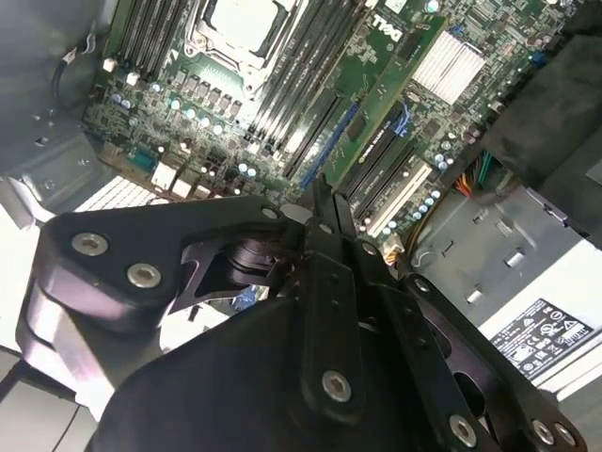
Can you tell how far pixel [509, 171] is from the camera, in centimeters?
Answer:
27.6 cm.
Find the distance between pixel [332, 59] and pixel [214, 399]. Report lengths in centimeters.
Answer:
It's about 29.5 cm.
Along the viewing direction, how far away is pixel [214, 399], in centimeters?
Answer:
Close to 6.1 cm.
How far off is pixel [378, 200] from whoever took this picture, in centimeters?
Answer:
It's about 36.3 cm away.
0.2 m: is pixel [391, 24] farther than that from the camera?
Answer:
yes
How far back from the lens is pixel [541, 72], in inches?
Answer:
11.0 in from the camera.
